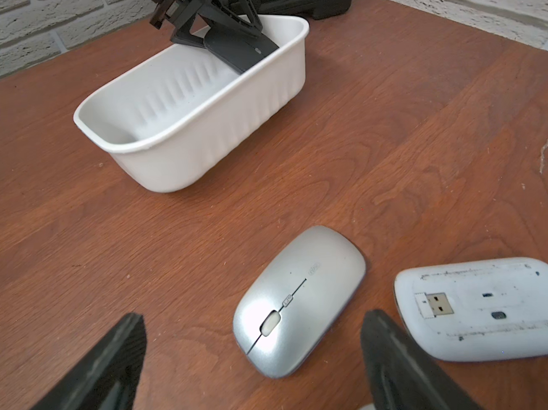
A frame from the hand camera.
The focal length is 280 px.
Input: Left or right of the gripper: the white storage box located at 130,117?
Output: Left, I think.
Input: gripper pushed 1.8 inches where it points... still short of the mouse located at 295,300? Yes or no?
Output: Yes.
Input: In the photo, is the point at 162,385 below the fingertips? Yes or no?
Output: Yes.
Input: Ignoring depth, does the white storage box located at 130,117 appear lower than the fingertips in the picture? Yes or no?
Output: No.
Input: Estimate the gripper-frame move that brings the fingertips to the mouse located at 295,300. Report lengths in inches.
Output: The fingertips will meet the mouse located at 295,300 after a gripper-frame move of 1.1 inches right, 3.0 inches down and 2.9 inches forward.
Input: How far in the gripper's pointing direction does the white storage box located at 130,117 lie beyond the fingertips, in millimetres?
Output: The white storage box located at 130,117 is 247 millimetres ahead.
